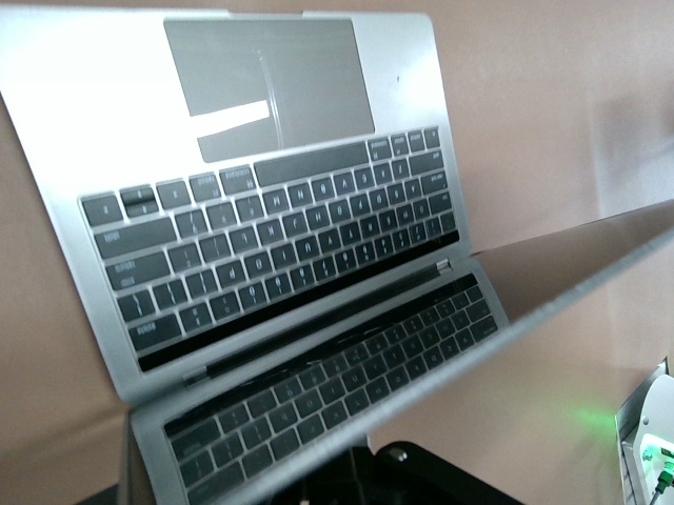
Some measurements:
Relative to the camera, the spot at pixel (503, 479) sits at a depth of 440 millimeters.
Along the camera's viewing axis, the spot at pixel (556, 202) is 465 millimeters out.
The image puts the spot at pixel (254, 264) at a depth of 264 millimeters.
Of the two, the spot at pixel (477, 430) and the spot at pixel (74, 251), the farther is the spot at pixel (477, 430).
